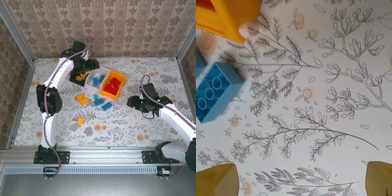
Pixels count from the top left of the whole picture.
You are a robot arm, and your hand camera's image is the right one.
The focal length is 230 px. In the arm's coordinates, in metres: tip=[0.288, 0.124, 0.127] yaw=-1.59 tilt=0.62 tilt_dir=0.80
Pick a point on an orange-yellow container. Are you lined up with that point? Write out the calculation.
Orange-yellow container: at (235, 8)
Spot straight below the gripper: (363, 122)
Gap right in the image ≈ -0.099 m
Gap up in the image ≈ 0.098 m
Image right, in the arm's axes = (cos(yaw), sin(yaw)) = (cos(-1.59), sin(-1.59)) = (-0.019, -1.000)
Image up, in the arm's axes = (-sin(yaw), cos(yaw)) = (1.000, -0.019)
Move = gap right × image right + gap up × image up = -0.099 × (-0.019, -1.000) + 0.098 × (1.000, -0.019) = (0.100, 0.097) m
Target = tip + move = (0.288, 0.124) + (0.100, 0.097) = (0.388, 0.221) m
Length of the move = √(0.100² + 0.097²) = 0.139 m
Lined up (within 0.02 m)? 0.139 ≥ 0.02, so no
